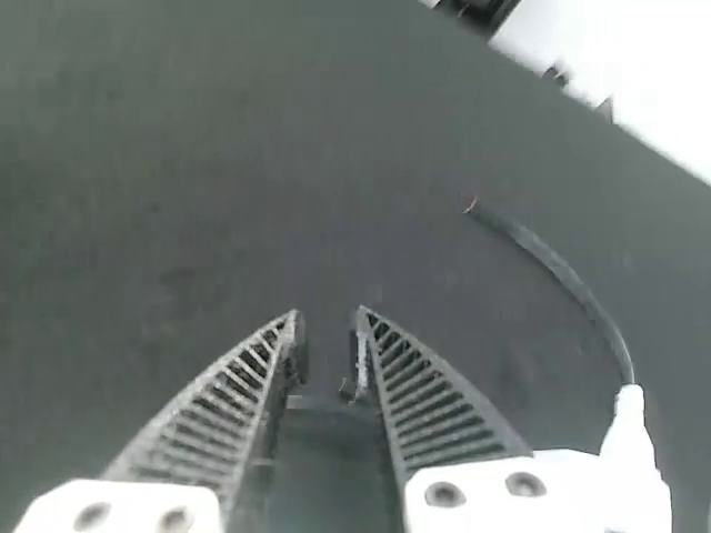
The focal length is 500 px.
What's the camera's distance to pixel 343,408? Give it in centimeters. 19.6
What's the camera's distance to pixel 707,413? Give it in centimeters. 27.6
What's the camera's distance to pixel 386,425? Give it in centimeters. 9.2
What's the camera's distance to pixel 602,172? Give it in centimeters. 35.6
